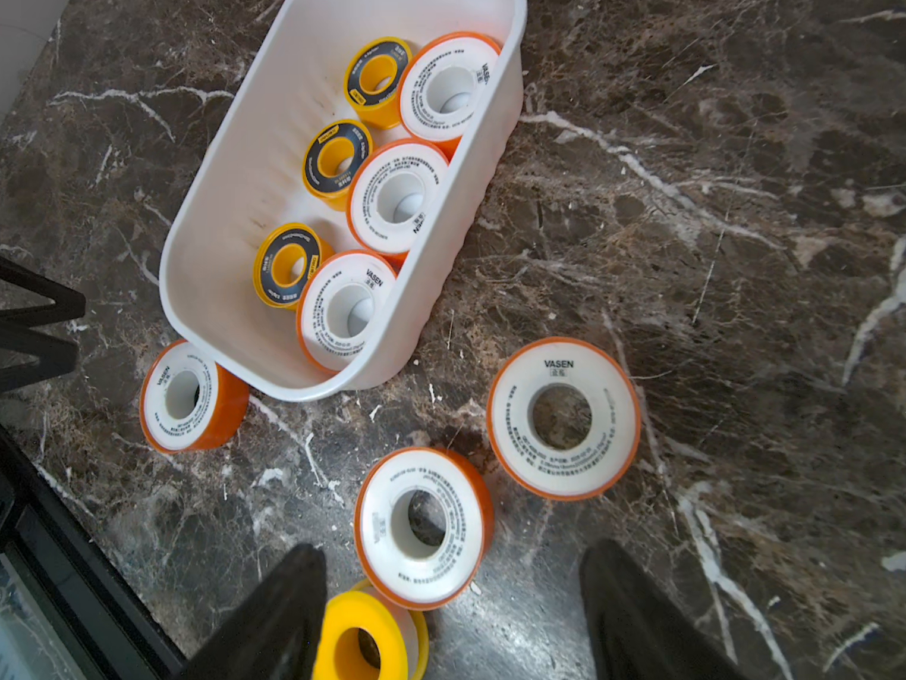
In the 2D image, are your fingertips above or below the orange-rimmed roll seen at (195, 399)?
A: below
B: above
A: below

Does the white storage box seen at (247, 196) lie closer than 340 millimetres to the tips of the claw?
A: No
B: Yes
B: Yes

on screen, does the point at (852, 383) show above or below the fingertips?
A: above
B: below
A: above

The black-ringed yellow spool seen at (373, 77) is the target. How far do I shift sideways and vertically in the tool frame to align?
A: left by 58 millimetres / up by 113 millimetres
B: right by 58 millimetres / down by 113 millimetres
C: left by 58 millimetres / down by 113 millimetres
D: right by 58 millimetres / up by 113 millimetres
A: left by 58 millimetres / up by 113 millimetres

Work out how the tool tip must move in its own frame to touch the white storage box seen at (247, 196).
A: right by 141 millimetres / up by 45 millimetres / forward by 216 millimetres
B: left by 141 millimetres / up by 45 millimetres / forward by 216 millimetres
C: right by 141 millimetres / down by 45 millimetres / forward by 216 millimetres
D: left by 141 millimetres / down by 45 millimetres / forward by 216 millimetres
B: left by 141 millimetres / up by 45 millimetres / forward by 216 millimetres

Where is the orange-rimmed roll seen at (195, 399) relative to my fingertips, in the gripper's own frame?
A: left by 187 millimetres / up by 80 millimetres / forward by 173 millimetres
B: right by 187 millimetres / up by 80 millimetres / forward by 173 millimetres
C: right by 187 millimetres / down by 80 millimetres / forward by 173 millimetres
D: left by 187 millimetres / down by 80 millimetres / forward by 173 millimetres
D: left by 187 millimetres / down by 80 millimetres / forward by 173 millimetres

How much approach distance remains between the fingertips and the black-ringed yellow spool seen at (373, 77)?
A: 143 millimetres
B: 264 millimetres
B: 264 millimetres

